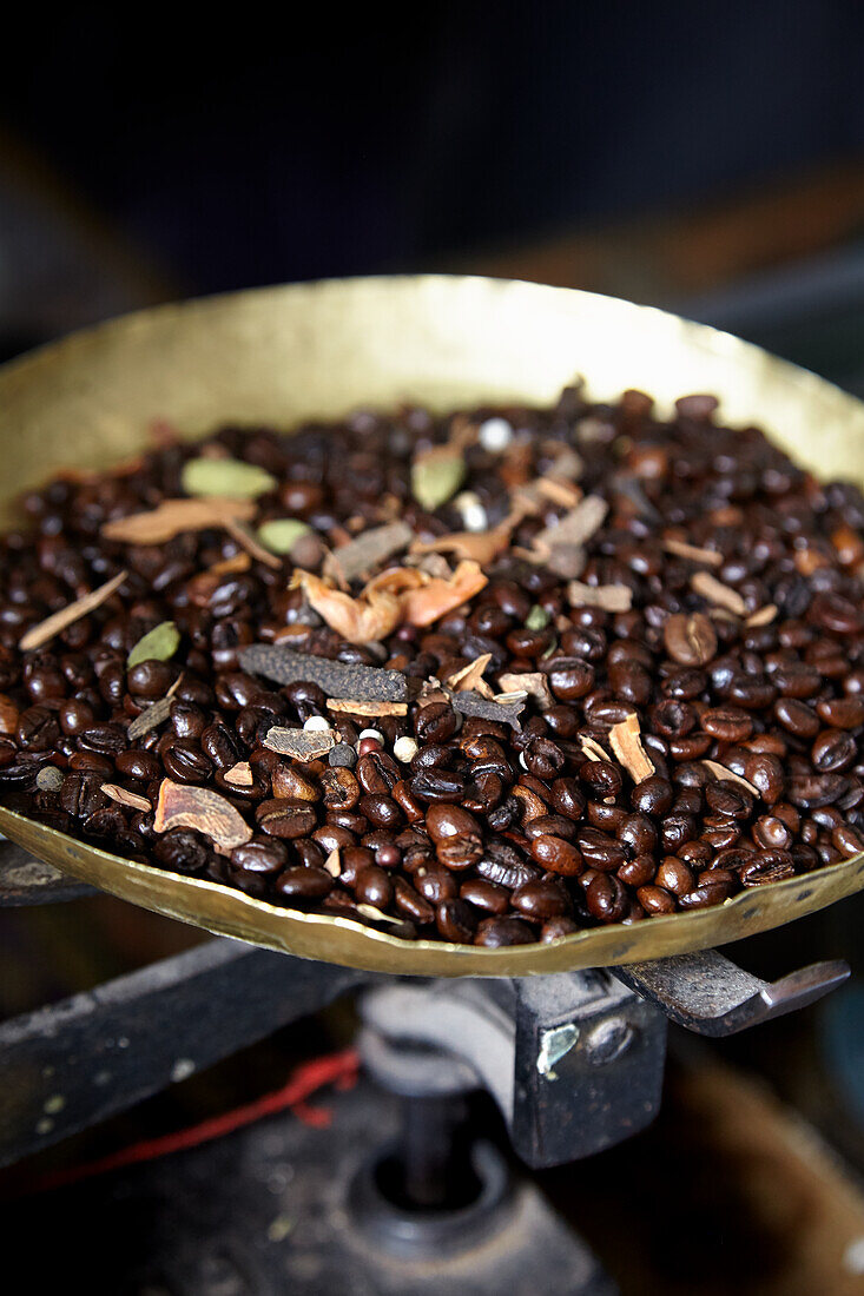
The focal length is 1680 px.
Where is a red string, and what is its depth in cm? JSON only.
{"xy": [229, 1122], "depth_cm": 39.3}
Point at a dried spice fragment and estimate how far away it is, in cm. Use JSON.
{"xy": [327, 674], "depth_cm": 30.1}
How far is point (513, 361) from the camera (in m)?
0.390
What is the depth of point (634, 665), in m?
0.306
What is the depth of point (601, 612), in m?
0.317
